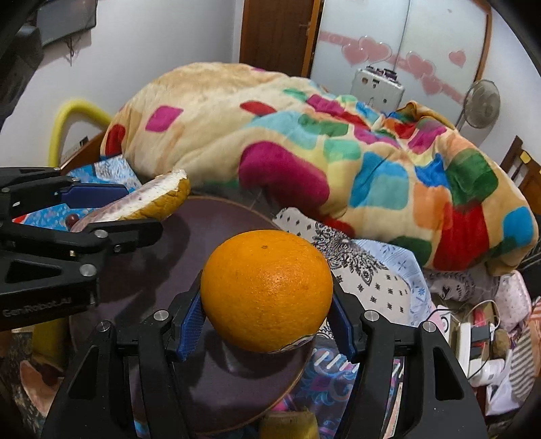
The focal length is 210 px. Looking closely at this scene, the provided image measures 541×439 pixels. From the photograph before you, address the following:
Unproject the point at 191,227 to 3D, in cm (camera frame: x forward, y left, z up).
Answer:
(18.0, 6.5, -0.3)

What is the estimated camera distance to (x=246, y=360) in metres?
0.114

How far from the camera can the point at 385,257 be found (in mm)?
302

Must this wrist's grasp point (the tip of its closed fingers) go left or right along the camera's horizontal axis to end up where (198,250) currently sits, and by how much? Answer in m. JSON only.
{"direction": "left", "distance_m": 0.056}

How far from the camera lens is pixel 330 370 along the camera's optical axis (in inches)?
4.64

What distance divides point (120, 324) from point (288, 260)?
5.49 inches

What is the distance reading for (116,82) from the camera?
0.848 meters

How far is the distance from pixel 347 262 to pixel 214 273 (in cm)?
12.7

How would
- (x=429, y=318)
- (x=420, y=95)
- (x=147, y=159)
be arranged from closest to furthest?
(x=429, y=318) → (x=147, y=159) → (x=420, y=95)

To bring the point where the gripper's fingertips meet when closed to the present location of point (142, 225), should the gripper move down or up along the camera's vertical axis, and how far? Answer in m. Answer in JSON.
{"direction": "up", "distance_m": 0.036}

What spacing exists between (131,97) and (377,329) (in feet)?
5.420

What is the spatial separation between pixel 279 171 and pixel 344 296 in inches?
9.53

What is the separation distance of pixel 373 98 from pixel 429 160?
1.009 metres

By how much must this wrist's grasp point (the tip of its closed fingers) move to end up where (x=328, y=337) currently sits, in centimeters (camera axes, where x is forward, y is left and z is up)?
(0.8, -4.8, -5.0)

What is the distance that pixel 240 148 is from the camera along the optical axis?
324mm

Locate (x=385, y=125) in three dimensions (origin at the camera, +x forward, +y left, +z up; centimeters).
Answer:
(66.0, -48.0, 39.3)

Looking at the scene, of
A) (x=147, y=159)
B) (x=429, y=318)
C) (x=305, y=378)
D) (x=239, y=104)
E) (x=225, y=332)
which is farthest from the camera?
(x=239, y=104)

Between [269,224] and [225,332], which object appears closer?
[225,332]

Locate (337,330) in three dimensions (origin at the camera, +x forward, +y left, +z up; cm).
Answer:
(7.9, -3.2, -4.7)

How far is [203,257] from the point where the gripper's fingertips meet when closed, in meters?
0.065

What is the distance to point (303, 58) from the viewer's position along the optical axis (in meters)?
1.755

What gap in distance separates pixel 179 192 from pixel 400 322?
0.211 meters

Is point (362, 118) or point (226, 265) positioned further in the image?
point (362, 118)

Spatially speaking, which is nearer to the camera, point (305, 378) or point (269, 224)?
point (305, 378)

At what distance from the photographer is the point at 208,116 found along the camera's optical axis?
0.398 metres

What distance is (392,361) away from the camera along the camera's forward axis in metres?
0.046

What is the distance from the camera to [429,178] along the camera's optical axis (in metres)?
0.371
